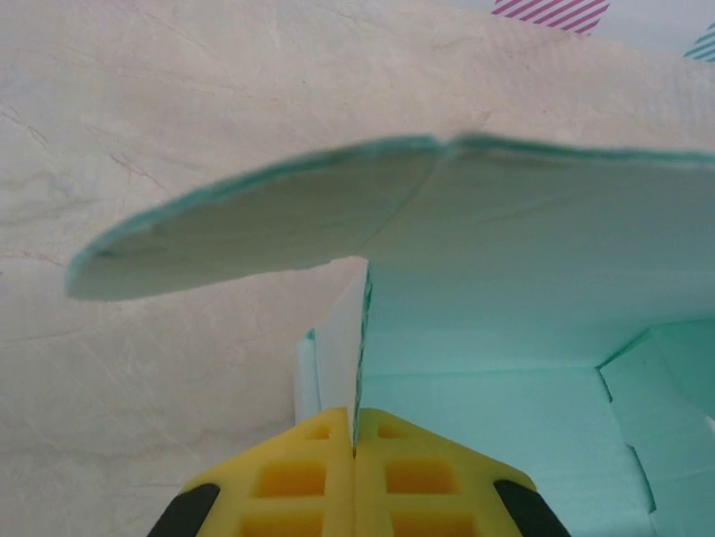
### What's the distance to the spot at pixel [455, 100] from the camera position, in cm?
Approx. 29.3 cm.

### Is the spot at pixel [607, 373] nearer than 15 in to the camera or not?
Yes.

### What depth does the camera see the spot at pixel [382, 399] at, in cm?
Approx. 19.4 cm.

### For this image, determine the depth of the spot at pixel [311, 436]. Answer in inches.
Approx. 3.1 in.

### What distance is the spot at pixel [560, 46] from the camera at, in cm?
Approx. 34.2 cm.

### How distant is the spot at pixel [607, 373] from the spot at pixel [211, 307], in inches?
Approx. 7.6 in.

